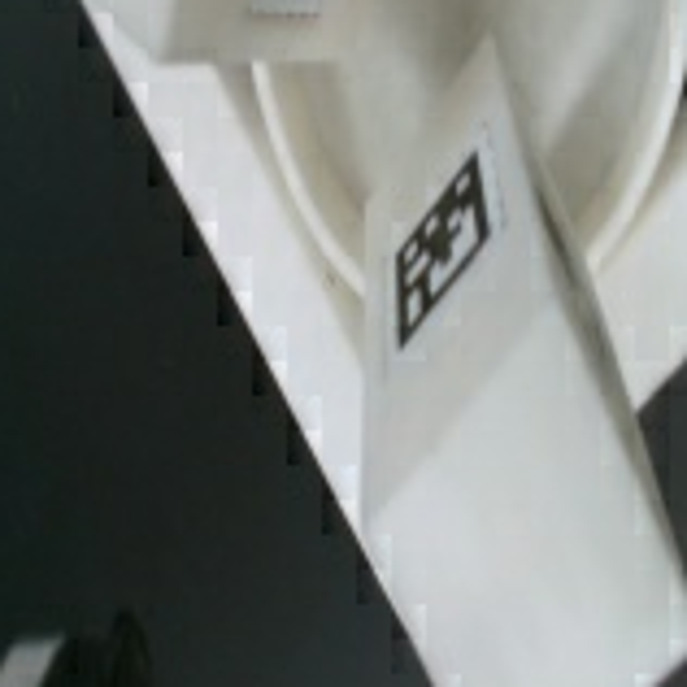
the surface at (x=441, y=636) range from camera (cm) ... 10.3
the surface at (x=576, y=384) camera distance (cm) ... 9.0
depth of the surface at (x=297, y=376) (cm) ... 18.0
nearest to cam (the surface at (x=32, y=393)|the surface at (x=558, y=584)) ... surface at (x=558, y=584)
farthest of the surface at (x=397, y=371) and the surface at (x=110, y=589) ... surface at (x=110, y=589)
distance from the surface at (x=558, y=584) to the surface at (x=576, y=384) (cm) ... 1.7
